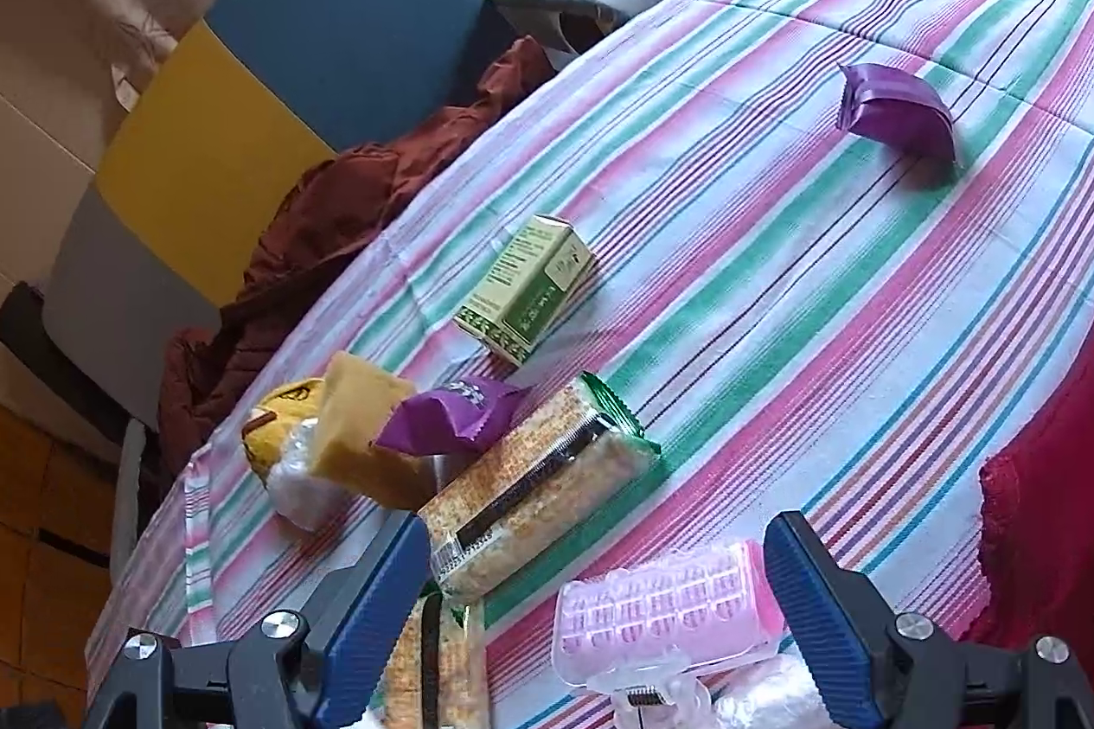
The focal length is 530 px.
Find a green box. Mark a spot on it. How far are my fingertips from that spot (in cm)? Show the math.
Where the fingertips would meet: at (599, 515), depth ≈ 12.9 cm
Green box: at (526, 290), depth ≈ 25.0 cm
Ahead = object depth - fingertip depth = 25.0 - 12.9 = 12.1 cm
Right of the fingertips ≈ -3.4 cm
Down from the fingertips ≈ -7.4 cm
Total distance = √(ahead² + right² + down²) = √(12.1² + (-3.4)² + (-7.4)²) = 14.6 cm
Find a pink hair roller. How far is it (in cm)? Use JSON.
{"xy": [668, 615], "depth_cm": 13.5}
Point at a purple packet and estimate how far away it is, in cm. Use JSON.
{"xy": [898, 113], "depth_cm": 18.8}
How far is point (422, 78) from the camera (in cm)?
77.5
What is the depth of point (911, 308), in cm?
17.7
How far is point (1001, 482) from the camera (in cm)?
11.2
